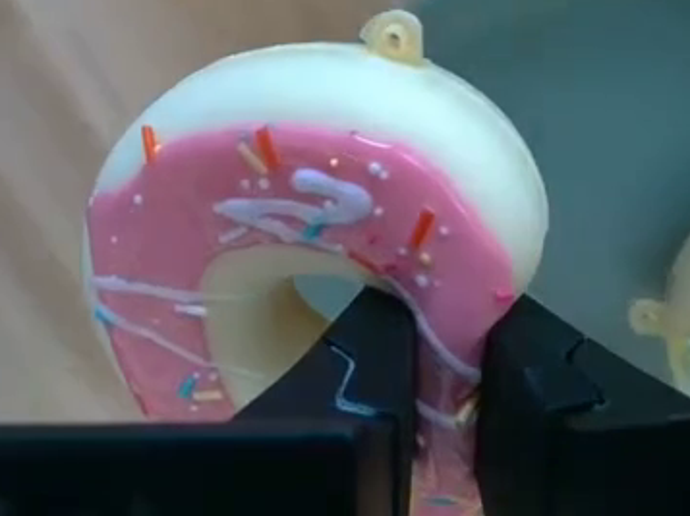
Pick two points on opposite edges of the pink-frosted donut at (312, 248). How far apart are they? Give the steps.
Physical size ≈ 6.2 cm
Edges: (88, 206), (516, 296)
Size in the image = sqrt((516 - 88)^2 + (296 - 206)^2) = 437 px
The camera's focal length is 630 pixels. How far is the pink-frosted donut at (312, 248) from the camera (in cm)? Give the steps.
Depth = focal length * physical size / size in the image = 630 * 6.2 / 437 = 8.9 cm
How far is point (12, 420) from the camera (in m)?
0.250
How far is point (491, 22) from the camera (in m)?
0.125
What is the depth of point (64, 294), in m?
0.211
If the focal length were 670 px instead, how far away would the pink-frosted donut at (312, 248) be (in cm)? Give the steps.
Depth = focal length * physical size / size in the image = 670 * 6.2 / 437 = 9.5 cm
